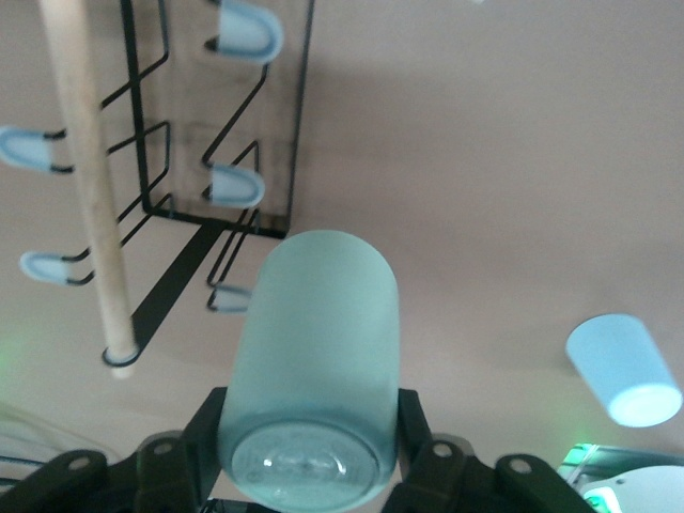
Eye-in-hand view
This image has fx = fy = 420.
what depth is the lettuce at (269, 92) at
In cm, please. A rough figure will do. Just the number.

not found

